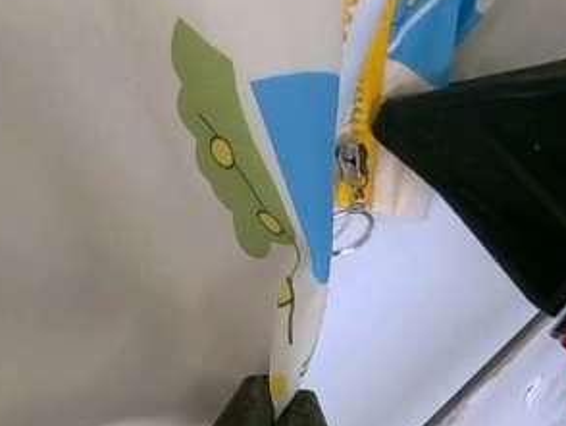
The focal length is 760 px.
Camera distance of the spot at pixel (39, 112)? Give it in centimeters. approximately 16.9 centimeters
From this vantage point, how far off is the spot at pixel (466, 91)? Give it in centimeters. approximately 21.2 centimeters
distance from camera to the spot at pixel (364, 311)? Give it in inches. approximately 11.0 inches
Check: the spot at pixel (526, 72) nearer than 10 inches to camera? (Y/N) Y
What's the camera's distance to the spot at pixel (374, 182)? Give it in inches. approximately 9.7 inches
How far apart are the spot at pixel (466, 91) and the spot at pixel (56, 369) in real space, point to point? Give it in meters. approximately 0.131 meters
